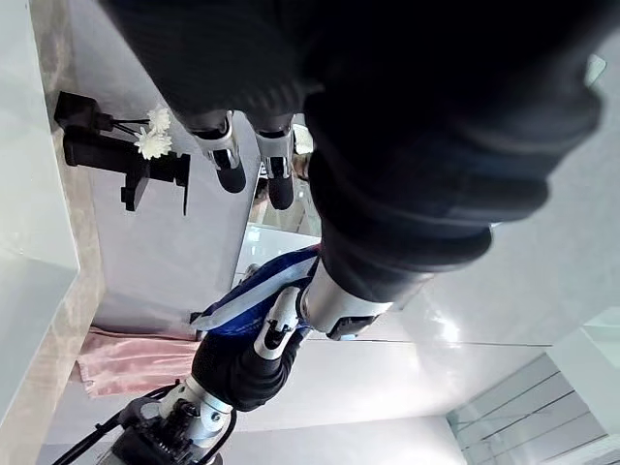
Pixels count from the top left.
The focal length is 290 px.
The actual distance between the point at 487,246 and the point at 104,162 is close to 53.9 cm.
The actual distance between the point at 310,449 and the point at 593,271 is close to 140.9 cm.
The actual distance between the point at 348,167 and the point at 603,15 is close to 4.4 cm.
